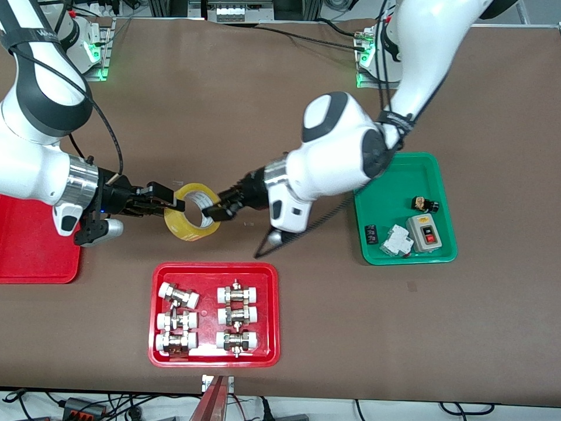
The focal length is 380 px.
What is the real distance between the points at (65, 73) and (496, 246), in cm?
117.1
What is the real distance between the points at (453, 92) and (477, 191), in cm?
35.1
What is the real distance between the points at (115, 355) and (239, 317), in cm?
33.6
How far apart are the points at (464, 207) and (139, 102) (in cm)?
104.8
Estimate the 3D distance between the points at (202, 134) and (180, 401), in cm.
76.3
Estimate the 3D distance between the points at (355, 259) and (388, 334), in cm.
21.2
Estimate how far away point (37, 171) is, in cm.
55.5
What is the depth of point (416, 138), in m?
1.189
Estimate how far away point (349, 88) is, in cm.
125.5
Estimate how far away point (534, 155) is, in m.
1.177
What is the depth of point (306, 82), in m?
1.260
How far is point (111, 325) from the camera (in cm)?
101.4
